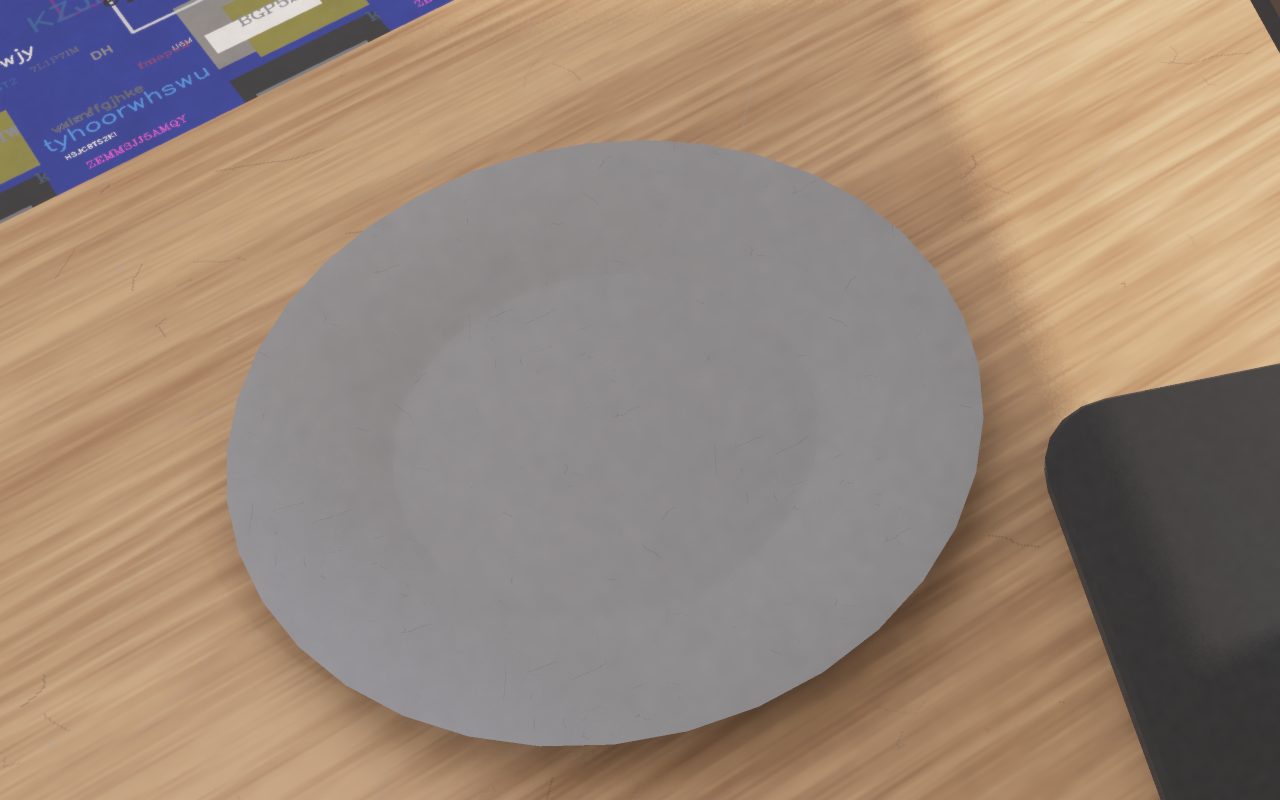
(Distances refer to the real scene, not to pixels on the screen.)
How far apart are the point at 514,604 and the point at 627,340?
107mm

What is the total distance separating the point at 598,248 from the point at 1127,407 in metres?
0.187

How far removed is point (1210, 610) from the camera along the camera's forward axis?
56.1 centimetres

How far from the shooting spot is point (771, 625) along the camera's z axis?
0.572 metres

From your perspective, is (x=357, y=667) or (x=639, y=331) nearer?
(x=357, y=667)

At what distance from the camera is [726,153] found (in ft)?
2.253

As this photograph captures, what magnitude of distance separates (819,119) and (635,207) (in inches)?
3.23

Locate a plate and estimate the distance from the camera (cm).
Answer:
(604, 443), 63.1 cm

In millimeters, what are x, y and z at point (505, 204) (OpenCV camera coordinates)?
(-47, -68, 689)

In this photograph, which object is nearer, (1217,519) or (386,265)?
(1217,519)

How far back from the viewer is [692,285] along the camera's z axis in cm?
66.8

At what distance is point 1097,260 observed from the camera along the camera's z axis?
25.96 inches

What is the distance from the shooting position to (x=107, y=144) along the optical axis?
66.22 inches

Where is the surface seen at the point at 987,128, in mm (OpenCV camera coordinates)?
(124, -97, 704)

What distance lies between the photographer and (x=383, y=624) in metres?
0.588

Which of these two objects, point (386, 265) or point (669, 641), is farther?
point (386, 265)

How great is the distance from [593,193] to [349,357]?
104mm

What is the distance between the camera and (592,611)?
592mm
